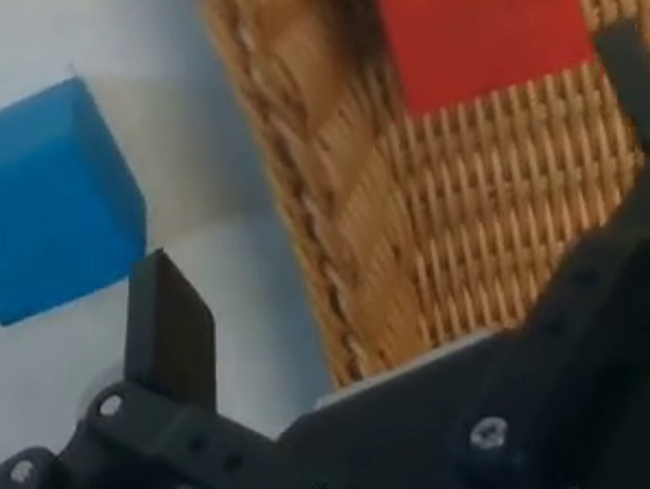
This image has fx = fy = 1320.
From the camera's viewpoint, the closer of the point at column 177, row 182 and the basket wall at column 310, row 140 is the basket wall at column 310, row 140.
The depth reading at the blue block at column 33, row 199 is 38.3 cm.
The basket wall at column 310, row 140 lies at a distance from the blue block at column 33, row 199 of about 8.2 cm.
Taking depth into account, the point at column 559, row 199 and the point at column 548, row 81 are 4.1 cm apart.
